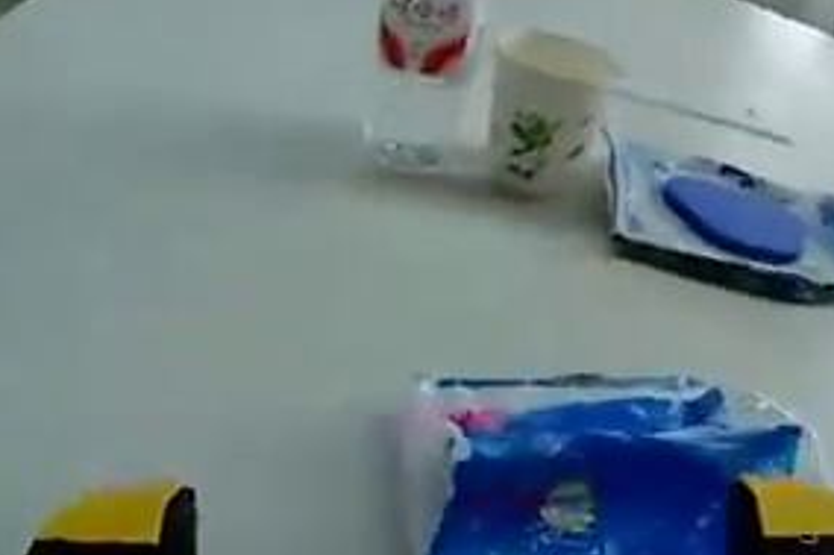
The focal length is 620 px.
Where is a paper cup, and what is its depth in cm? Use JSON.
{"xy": [550, 77], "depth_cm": 30.5}
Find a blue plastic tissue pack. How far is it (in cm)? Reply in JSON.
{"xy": [565, 497], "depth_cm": 17.5}
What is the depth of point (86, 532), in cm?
7.9
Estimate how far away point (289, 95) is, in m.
0.398
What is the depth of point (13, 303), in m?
0.218
